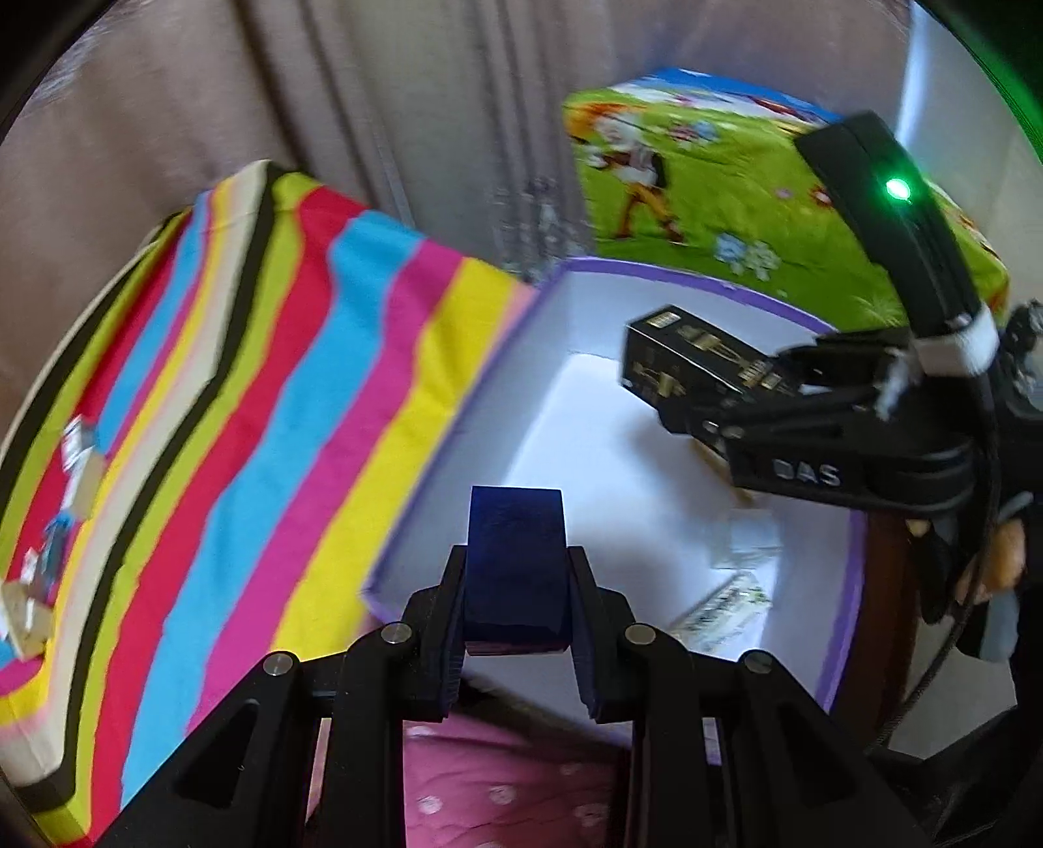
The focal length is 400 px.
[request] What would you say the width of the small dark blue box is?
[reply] That'd be about 1.1 in.
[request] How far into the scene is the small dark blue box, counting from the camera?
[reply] Its depth is about 3.9 in.
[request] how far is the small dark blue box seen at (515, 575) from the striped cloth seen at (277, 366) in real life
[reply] The distance is about 11.2 in.
